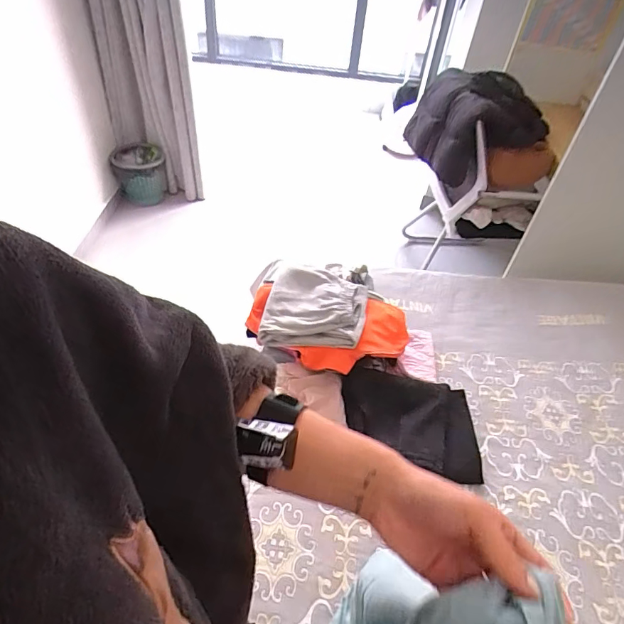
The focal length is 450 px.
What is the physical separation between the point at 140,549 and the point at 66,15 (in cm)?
261.0

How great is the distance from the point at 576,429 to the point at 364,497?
1.039 meters

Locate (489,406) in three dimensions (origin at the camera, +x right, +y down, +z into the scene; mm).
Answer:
(469, 249, 1193)

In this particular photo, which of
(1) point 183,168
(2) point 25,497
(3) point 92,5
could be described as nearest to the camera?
(2) point 25,497

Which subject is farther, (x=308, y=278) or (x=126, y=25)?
(x=126, y=25)

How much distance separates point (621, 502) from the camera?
1.023 metres

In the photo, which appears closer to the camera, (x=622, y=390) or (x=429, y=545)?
(x=429, y=545)

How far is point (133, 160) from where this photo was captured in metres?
2.198

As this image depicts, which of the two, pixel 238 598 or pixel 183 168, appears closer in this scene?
pixel 238 598

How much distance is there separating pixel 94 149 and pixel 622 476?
2692mm

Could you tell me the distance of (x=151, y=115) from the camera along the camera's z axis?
2.607 metres

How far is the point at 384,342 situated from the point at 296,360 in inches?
9.05

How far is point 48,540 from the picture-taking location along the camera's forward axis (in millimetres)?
194

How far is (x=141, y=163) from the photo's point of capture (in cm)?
217.5

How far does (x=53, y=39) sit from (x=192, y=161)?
2.889 feet

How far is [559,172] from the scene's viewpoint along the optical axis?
163.3 centimetres

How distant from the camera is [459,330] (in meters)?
1.365

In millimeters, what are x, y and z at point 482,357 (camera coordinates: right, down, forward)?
(491, 132, 1293)

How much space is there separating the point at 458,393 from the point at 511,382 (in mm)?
196

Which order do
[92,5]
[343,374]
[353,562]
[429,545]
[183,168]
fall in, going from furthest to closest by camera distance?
[183,168] → [92,5] → [343,374] → [353,562] → [429,545]

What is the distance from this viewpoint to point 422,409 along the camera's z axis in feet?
3.674

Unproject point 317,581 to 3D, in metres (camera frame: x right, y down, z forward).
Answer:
(0.010, 0.520, 0.871)

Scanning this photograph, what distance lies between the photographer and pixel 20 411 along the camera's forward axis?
0.197 m
